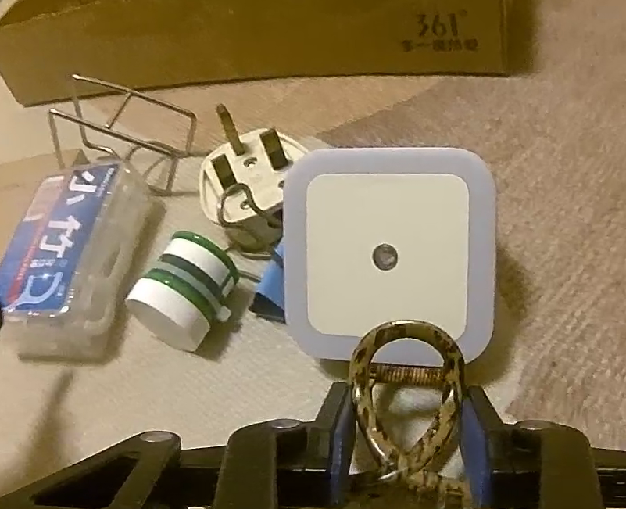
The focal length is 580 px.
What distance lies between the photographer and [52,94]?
36.4 cm

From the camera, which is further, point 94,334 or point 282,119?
point 282,119

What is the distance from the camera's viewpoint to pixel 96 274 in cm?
22.1

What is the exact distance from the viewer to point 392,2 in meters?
0.252

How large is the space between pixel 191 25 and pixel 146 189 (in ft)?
0.308

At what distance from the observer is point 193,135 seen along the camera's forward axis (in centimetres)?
29.8

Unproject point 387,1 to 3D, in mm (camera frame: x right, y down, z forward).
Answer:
(31, -117, 252)

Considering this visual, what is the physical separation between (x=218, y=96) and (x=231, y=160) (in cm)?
8.3

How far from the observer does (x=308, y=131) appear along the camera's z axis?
27.5 centimetres

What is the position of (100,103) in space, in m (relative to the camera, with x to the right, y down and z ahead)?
(-0.138, -0.095, 0.348)

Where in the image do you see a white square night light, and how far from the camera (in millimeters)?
[389, 255], 170 millimeters

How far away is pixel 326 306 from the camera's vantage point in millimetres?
178

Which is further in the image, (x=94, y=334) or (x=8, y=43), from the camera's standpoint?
(x=8, y=43)

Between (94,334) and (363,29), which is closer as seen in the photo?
(94,334)

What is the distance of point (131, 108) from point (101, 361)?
0.172 metres

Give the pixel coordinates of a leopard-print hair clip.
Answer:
(405, 396)

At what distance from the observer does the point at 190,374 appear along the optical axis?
0.680 ft

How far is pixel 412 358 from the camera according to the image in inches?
5.50
